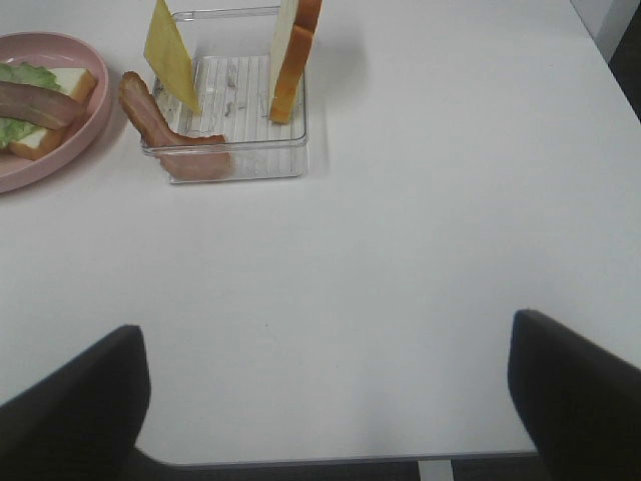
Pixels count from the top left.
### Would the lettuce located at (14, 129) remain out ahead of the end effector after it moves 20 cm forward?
Yes

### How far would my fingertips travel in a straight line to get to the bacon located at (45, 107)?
43.8 cm.

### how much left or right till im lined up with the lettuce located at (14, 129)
That's 26.0 cm to the left.

